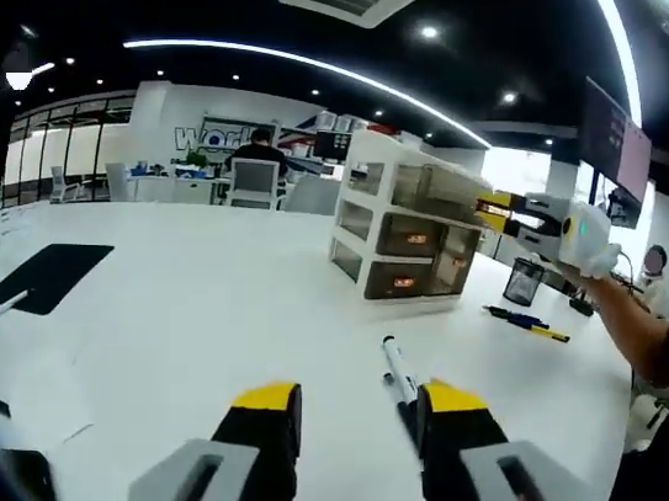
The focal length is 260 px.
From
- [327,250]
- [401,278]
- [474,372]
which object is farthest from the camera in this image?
[327,250]

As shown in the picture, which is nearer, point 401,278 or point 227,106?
point 401,278

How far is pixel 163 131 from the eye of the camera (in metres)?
3.849

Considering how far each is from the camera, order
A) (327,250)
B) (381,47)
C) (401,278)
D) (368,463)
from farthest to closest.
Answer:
(381,47) → (327,250) → (401,278) → (368,463)

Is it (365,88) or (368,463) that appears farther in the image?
(365,88)

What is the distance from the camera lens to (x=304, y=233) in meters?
0.755

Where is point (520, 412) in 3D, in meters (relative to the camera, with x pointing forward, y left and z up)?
(0.170, -0.181, -0.162)

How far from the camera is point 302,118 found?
502.8 centimetres

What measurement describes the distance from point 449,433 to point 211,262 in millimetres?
432

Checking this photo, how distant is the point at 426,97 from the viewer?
381.6cm

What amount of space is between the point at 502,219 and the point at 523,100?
13.445 feet

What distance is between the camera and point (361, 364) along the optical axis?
237 millimetres

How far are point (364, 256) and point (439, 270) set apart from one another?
0.136 m

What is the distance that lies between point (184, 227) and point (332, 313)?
1.611 ft

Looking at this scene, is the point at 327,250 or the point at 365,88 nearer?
the point at 327,250

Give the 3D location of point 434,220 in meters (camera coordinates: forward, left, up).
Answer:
(0.368, -0.149, 0.045)

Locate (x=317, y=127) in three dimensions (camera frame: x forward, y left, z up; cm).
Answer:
(491.2, 39.7, 252.2)

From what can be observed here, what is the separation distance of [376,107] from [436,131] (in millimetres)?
1593

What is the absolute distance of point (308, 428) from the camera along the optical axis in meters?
0.154

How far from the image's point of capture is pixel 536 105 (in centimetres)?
253.9

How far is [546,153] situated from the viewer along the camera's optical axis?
138.50 inches

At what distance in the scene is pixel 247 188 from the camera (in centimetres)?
224.4

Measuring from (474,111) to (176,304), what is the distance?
5.033 m
